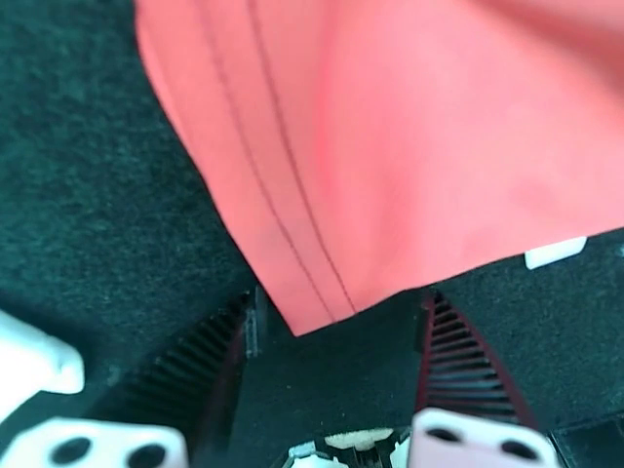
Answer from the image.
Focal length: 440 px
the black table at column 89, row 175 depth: 10.1 cm.
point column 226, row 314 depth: 11.4 cm.
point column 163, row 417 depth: 8.2 cm.
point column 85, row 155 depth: 9.8 cm.
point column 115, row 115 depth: 9.4 cm.
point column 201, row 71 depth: 9.1 cm.
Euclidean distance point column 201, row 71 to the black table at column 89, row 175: 3.6 cm.
